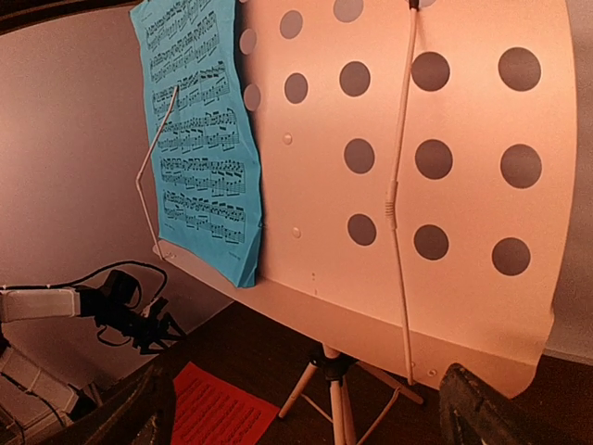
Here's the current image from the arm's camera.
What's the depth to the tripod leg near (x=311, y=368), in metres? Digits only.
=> 0.382
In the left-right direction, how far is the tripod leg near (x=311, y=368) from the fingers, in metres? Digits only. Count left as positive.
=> -0.012
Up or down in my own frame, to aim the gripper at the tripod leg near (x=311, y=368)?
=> down
